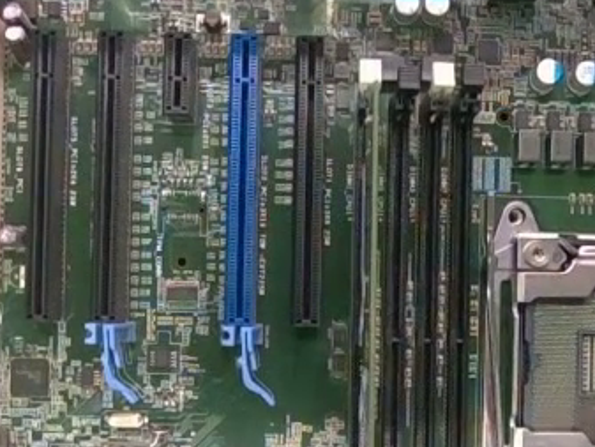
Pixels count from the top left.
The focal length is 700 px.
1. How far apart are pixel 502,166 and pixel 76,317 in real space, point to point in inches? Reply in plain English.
It comes to 5.8 inches.
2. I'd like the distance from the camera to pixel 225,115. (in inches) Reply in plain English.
9.2 inches.
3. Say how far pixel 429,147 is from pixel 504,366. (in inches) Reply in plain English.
About 3.0 inches, straight-line.
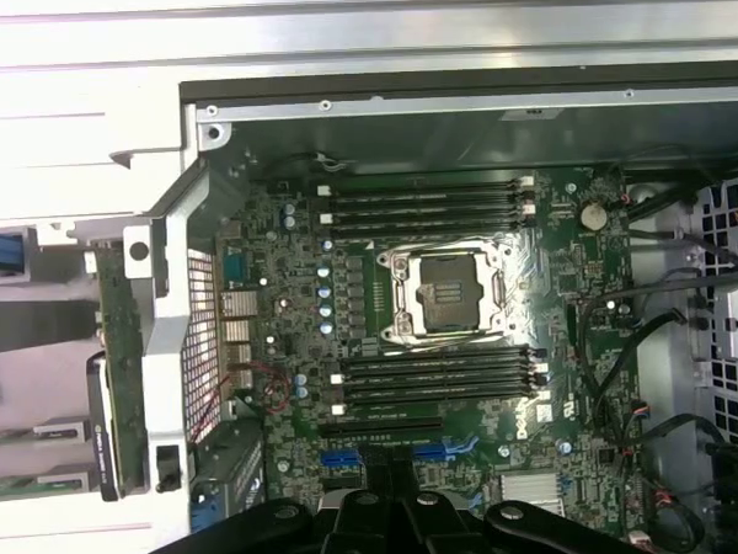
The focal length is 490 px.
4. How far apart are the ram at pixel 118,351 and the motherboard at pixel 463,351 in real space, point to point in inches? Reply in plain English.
It comes to 9.3 inches.
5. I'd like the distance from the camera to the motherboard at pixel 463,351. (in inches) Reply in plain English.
14.2 inches.
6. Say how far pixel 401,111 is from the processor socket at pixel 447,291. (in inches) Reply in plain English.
About 6.8 inches, straight-line.
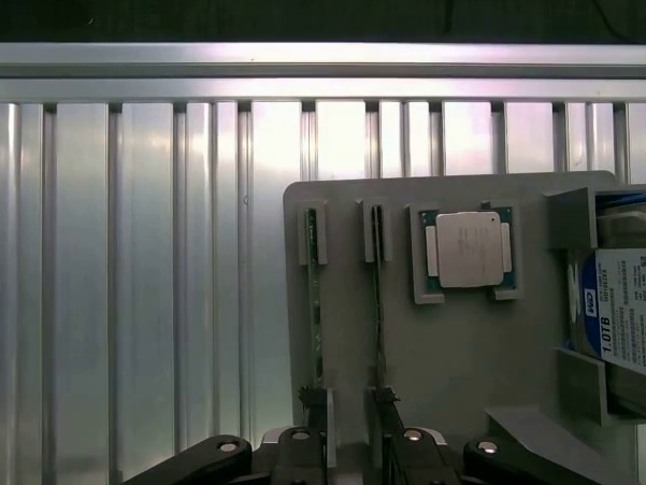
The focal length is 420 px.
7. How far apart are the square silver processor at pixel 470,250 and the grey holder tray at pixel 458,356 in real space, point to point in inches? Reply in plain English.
It comes to 2.5 inches.
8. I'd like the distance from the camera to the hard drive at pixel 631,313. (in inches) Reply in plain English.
7.8 inches.
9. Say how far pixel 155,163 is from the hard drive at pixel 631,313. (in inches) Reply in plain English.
About 10.6 inches, straight-line.
